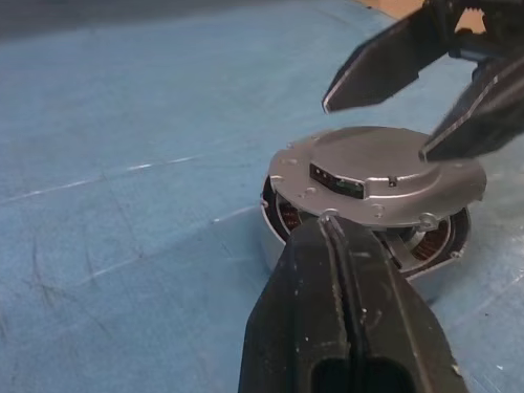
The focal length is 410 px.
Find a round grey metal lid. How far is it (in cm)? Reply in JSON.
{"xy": [363, 174], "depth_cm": 16.5}
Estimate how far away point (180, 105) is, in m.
0.313
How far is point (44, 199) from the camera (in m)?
0.226
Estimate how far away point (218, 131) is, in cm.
28.8
